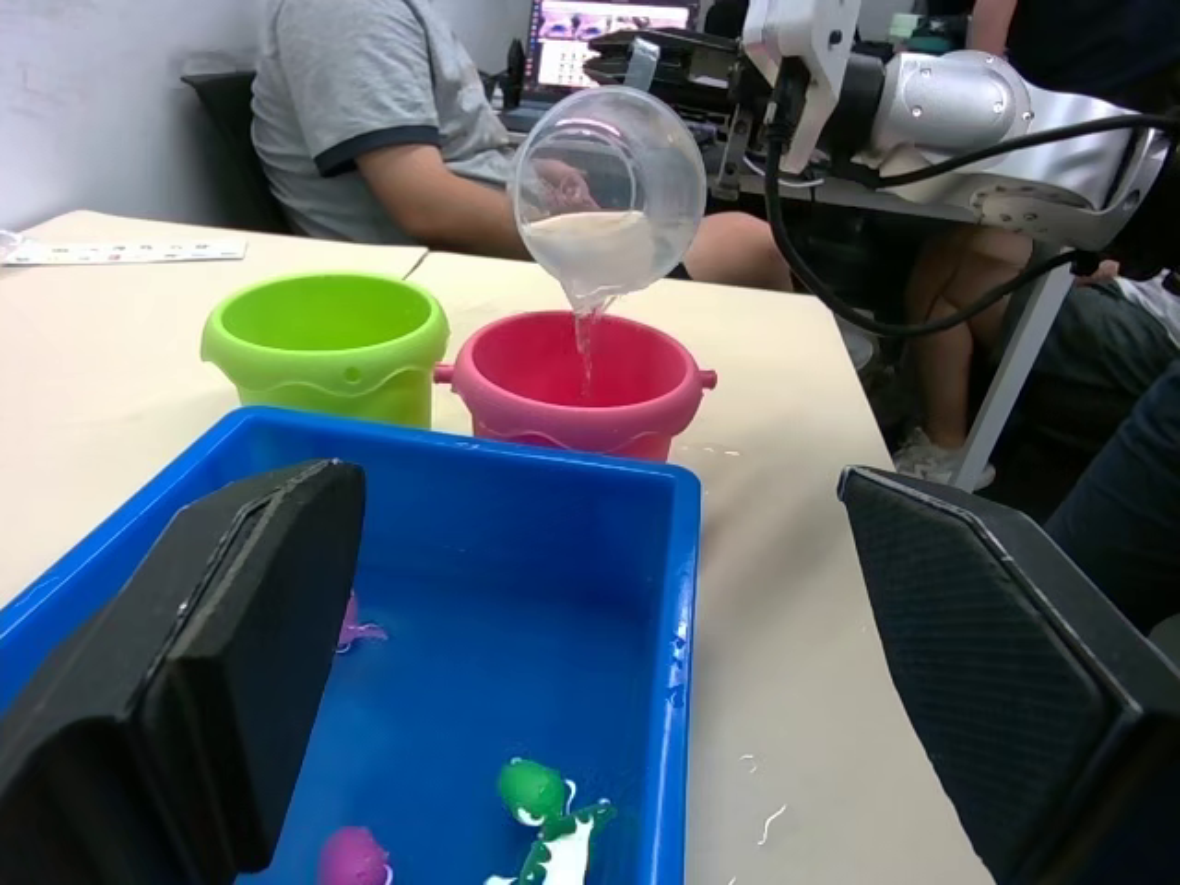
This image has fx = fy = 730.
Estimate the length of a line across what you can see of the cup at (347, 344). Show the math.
Physical size ≈ 11.1 cm
Edge pixels: (206, 325), (441, 357)
Size in pixels = √((441 − 206)² + (357 − 325)²) = 237 px
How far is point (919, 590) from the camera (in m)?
0.08
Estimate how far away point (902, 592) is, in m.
0.08
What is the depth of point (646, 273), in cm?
33.0
